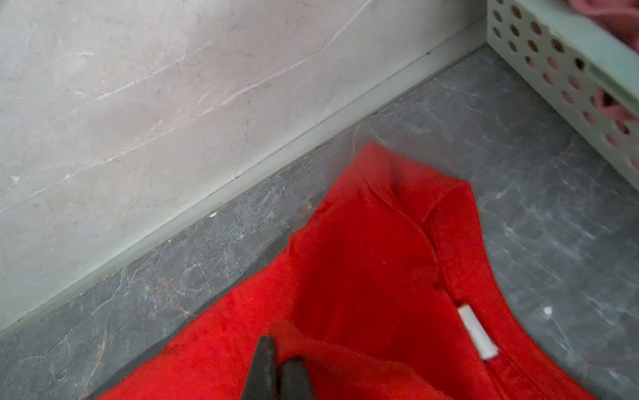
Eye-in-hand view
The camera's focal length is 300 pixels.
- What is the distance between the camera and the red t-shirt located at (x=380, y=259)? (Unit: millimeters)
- 213 mm
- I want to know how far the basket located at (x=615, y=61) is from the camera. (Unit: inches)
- 5.1 in
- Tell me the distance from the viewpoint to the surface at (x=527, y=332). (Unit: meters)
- 0.191 m
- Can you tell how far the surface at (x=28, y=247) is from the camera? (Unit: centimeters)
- 29.7 cm
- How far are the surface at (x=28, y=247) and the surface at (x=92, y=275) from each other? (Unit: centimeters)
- 8.5 cm
